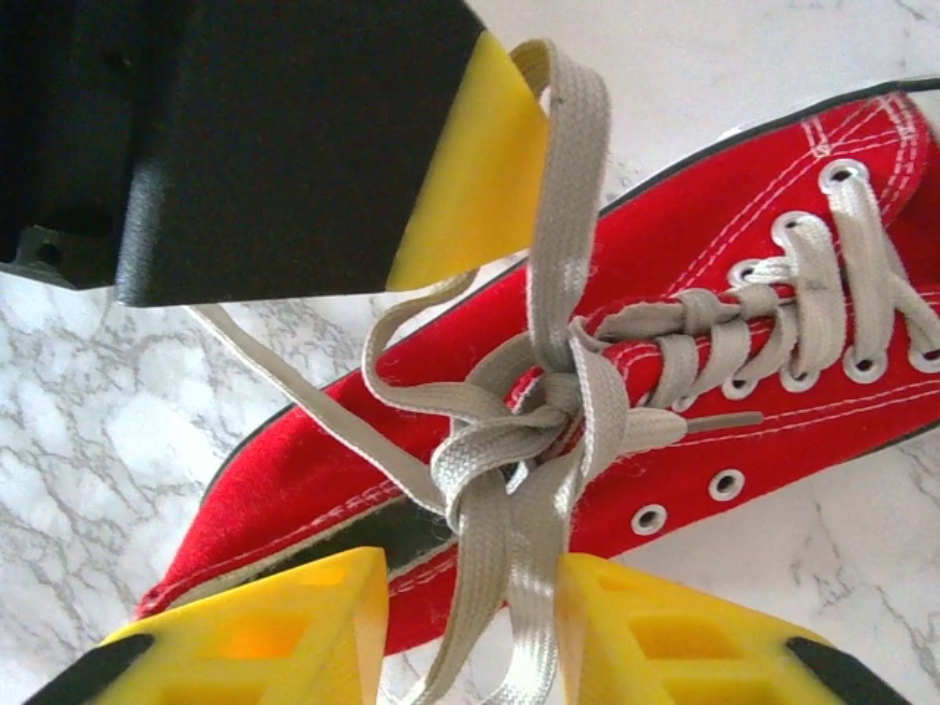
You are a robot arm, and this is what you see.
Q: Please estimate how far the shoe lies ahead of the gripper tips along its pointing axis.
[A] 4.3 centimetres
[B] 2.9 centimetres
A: A
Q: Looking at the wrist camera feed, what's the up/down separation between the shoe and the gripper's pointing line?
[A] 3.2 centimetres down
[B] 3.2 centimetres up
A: B
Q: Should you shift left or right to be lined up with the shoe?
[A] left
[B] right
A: B
